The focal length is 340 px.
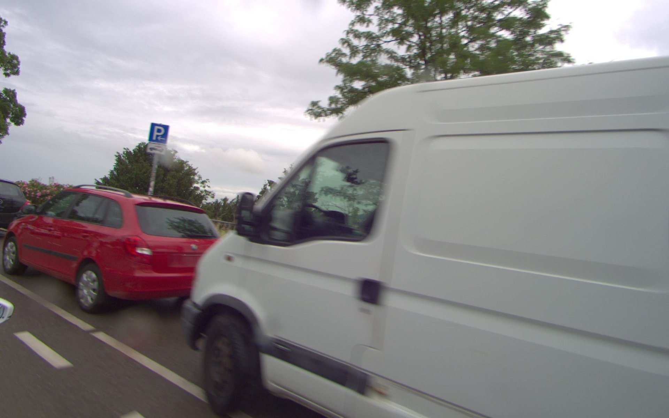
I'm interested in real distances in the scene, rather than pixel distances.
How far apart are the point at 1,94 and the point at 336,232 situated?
31542 mm

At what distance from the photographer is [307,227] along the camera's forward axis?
245 centimetres

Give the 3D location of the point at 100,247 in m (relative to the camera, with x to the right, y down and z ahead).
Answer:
(-2.86, 0.34, 4.18)

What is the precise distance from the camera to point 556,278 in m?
1.51

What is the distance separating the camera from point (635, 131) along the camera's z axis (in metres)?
1.52

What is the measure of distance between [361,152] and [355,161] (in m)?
0.13

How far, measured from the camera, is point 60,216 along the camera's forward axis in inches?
196

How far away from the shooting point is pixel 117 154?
21.9m

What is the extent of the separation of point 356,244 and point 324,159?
65 centimetres

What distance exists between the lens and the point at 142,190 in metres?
21.7

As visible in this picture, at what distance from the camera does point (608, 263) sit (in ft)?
4.82

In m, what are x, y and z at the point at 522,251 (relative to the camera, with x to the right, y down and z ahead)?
(0.87, 0.15, 1.60)

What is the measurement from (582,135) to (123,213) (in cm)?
462

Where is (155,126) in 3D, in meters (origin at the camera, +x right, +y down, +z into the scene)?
(-3.98, -1.95, 7.57)

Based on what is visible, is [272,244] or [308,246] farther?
[272,244]

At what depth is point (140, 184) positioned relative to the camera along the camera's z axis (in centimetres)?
2113

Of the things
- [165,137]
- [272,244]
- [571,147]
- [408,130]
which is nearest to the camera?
[571,147]

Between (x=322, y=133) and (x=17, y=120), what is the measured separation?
101 feet

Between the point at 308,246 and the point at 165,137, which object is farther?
the point at 165,137

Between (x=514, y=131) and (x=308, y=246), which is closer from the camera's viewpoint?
(x=514, y=131)

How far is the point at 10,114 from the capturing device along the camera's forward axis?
22.9 m

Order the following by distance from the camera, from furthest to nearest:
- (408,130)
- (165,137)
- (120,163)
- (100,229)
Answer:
1. (120,163)
2. (165,137)
3. (100,229)
4. (408,130)

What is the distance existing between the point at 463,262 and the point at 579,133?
79cm
